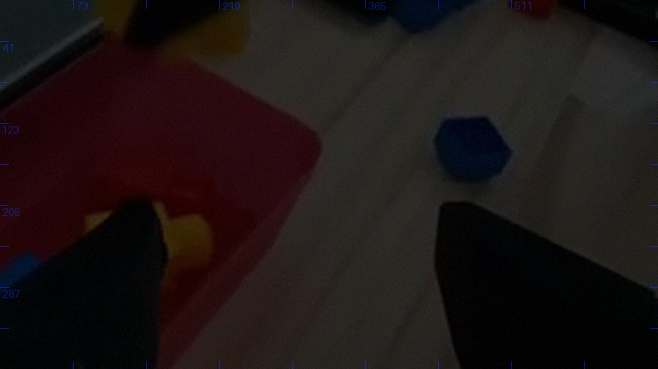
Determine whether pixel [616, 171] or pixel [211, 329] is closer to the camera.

pixel [211, 329]

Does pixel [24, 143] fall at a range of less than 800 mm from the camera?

yes

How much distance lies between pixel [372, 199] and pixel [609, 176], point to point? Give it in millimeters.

165 mm

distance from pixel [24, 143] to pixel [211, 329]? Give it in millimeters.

126 mm

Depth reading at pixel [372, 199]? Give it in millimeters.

445 mm

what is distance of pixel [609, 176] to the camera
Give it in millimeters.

508 mm

